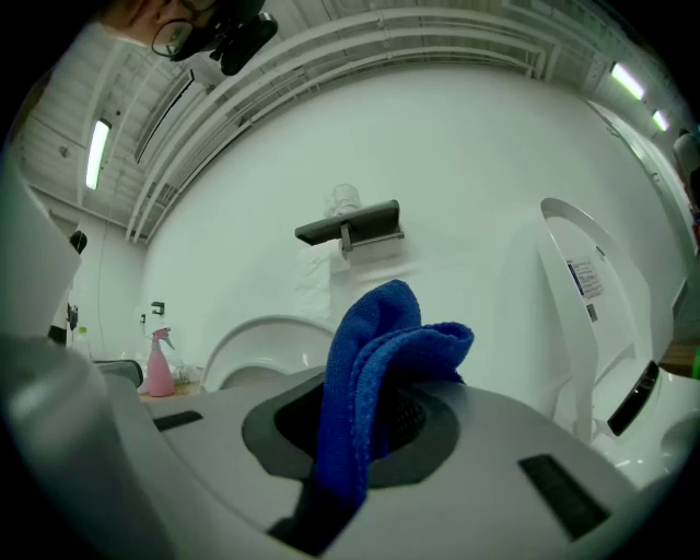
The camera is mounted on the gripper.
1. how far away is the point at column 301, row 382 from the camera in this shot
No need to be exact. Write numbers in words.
seventy-six millimetres
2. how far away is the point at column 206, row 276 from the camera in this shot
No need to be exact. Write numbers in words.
seven hundred forty-two millimetres
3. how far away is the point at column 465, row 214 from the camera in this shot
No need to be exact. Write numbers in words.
four hundred twenty-three millimetres
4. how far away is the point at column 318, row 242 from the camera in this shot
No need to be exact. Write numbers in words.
five hundred ten millimetres
